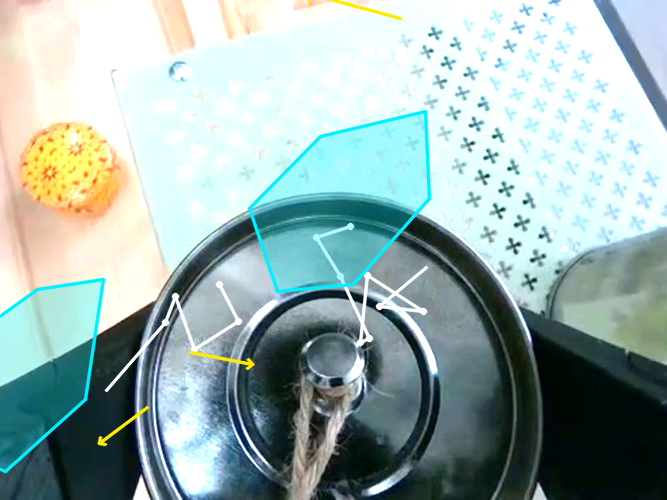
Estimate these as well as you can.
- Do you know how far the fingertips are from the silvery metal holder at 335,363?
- 1.1 in
